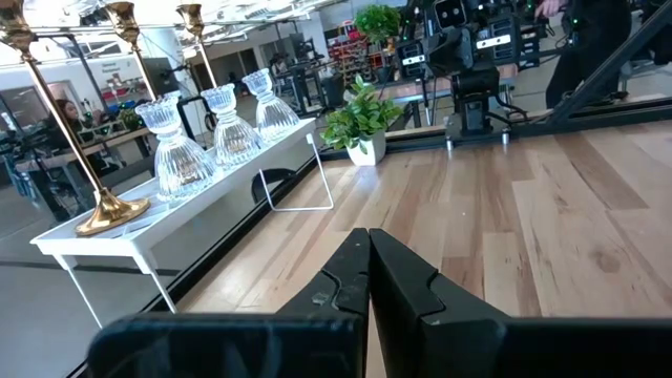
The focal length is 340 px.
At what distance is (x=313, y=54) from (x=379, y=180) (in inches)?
141.53

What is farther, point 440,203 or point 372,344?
point 440,203

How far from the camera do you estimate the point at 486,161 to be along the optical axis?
0.610 m

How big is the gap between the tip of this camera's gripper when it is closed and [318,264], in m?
0.347

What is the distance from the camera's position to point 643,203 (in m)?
0.394

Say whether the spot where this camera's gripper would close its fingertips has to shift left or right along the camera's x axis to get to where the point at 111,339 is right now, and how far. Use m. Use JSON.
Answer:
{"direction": "left", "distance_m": 0.034}

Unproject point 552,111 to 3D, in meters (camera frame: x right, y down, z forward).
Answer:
(0.416, -0.154, 0.653)

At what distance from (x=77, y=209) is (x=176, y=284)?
350.6 centimetres

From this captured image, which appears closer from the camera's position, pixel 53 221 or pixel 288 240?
pixel 288 240

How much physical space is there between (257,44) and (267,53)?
12.6cm

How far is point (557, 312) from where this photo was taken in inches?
11.37

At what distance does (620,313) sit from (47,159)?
3732mm

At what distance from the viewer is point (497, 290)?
32.9cm

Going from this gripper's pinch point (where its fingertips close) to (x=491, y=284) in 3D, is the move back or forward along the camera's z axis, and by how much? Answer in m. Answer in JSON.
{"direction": "forward", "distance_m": 0.229}

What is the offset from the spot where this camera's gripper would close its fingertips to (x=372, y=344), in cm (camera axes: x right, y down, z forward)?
(2.1, 12.0, 19.7)

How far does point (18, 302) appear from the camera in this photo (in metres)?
2.333

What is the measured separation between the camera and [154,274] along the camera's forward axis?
0.901ft

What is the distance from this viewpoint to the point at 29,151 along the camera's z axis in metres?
2.965

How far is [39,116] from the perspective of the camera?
311.2 centimetres

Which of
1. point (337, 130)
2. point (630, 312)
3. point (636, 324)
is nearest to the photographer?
point (636, 324)

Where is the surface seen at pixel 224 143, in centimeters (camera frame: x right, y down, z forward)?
(-13.4, -5.7, 39.9)

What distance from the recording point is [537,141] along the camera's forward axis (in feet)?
2.100

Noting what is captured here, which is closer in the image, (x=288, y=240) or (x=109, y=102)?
(x=288, y=240)

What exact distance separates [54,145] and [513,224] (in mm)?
3747

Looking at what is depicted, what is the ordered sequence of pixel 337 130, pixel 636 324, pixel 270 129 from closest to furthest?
1. pixel 636 324
2. pixel 270 129
3. pixel 337 130

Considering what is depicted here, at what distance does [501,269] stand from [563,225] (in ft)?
0.360

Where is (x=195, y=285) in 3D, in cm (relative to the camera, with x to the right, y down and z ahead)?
(-19.9, 13.1, 47.3)
